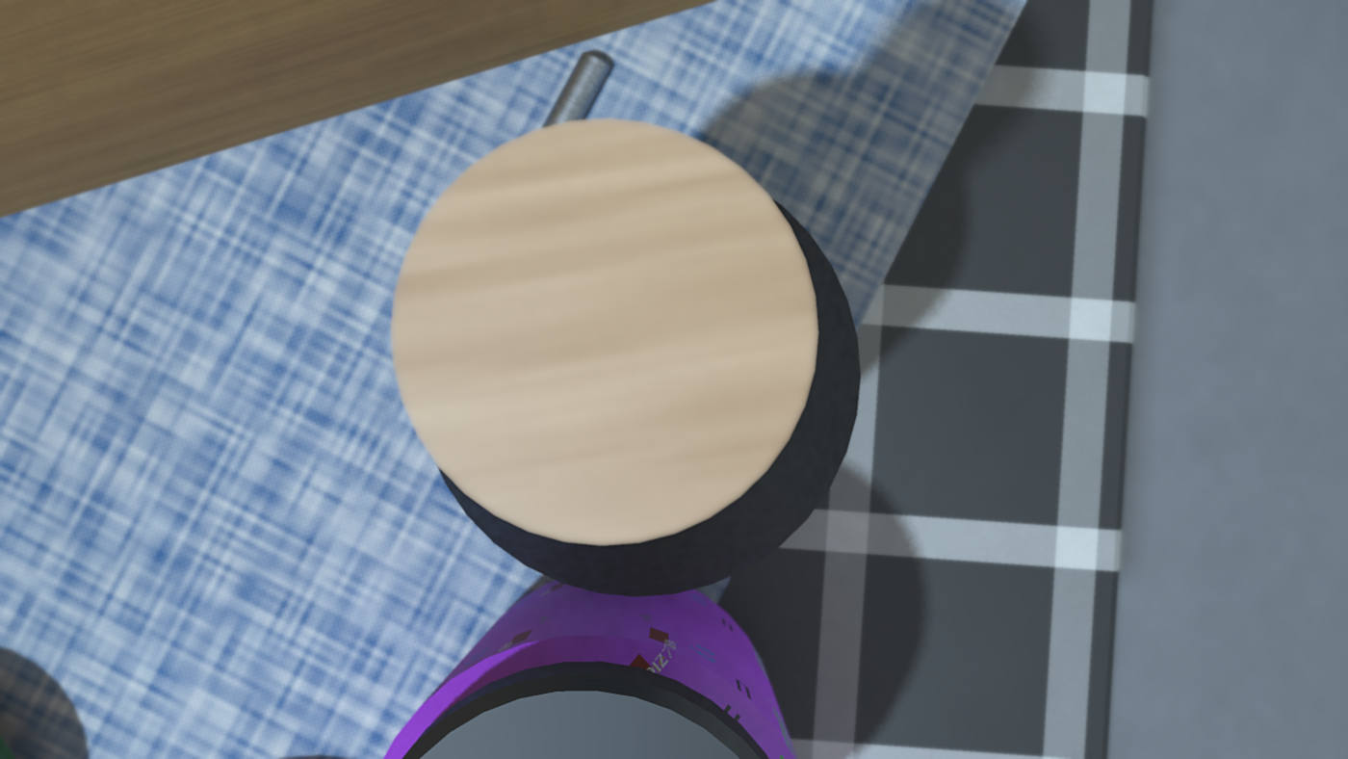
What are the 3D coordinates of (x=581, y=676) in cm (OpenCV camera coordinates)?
(-1.3, 4.3, 20.6)

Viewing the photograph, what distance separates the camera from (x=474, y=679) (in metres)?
0.222

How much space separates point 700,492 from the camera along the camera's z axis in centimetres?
10.0

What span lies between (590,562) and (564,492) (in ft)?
0.260

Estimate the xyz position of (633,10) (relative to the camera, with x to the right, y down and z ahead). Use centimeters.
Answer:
(-0.9, -8.3, 32.1)

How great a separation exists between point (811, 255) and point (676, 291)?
0.290 feet

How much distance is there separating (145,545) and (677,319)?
26.4cm

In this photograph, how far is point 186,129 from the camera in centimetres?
30.9

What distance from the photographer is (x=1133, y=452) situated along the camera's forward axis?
4.154 feet

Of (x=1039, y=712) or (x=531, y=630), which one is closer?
(x=531, y=630)

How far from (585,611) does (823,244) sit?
0.119m

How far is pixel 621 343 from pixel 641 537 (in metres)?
0.014

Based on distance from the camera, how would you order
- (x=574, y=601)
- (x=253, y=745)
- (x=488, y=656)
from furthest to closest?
(x=253, y=745)
(x=574, y=601)
(x=488, y=656)

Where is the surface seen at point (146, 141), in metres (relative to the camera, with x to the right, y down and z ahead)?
(-0.114, -0.051, 0.309)

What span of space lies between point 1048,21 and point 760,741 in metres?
0.196

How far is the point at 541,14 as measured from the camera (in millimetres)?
305

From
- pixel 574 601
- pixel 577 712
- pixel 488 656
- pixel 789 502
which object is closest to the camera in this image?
pixel 789 502

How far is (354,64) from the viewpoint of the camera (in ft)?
0.982

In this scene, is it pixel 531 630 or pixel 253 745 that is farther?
pixel 253 745

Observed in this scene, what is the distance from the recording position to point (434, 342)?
10.1 cm

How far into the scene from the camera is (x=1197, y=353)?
126.9 cm

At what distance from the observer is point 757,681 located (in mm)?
258

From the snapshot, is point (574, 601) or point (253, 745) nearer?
point (574, 601)
